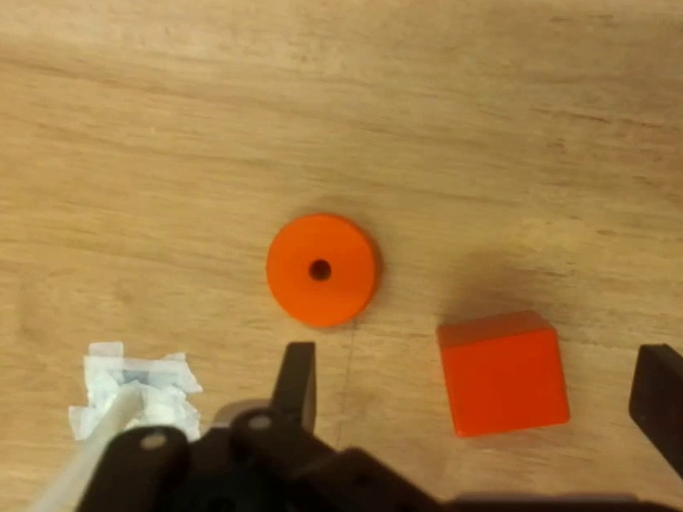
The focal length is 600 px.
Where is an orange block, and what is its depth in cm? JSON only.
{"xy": [501, 355], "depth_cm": 16.8}
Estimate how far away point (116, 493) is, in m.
0.09
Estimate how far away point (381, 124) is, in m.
0.20
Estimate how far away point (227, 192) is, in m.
0.20
